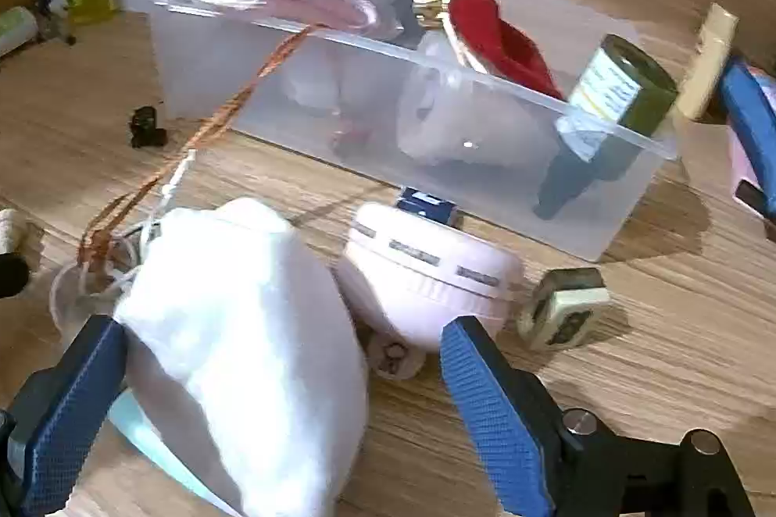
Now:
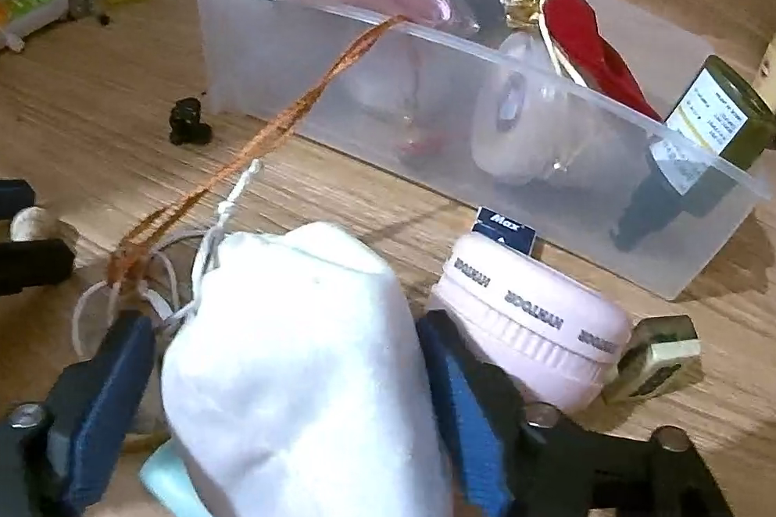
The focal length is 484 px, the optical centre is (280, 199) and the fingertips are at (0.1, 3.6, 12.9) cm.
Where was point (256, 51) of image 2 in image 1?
[202, 62]
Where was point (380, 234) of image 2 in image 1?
[314, 214]
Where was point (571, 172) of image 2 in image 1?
[483, 149]
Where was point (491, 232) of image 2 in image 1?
[413, 207]
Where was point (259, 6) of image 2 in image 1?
[200, 23]
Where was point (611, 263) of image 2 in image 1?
[532, 231]
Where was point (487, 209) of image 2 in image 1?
[410, 188]
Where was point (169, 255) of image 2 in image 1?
[131, 241]
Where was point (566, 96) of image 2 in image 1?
[471, 83]
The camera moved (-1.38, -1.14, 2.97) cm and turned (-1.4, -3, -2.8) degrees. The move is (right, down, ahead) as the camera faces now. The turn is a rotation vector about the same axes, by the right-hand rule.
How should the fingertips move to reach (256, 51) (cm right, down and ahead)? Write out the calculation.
Same point in image 1: (202, 62)
Lens distortion: too large to triangulate
Depth ≈ 21.2 cm
Right of the camera ≈ -1.1 cm
Down from the camera ≈ -6.8 cm
Offset = (right, down, depth) − fingertips = (-1.1, -6.8, 21.2) − (0.1, 3.6, 12.9) = (-1.2, -10.4, 8.3) cm
Between the fingers? no
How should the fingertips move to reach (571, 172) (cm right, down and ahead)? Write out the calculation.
Same point in image 1: (483, 149)
Lens distortion: too large to triangulate
Depth ≈ 16.0 cm
Right of the camera ≈ 11.1 cm
Down from the camera ≈ -1.1 cm
Offset = (right, down, depth) − fingertips = (11.1, -1.1, 16.0) − (0.1, 3.6, 12.9) = (11.0, -4.7, 3.1) cm
Between the fingers? no
